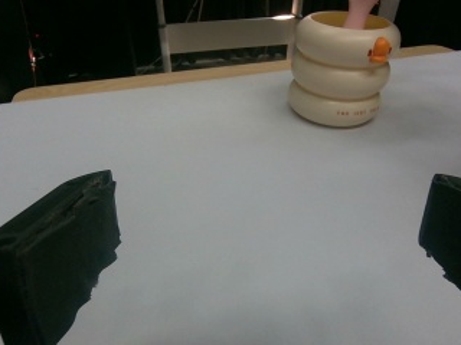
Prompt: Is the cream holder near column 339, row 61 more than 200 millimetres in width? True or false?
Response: False.

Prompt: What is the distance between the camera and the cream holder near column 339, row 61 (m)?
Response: Approx. 0.292 metres.

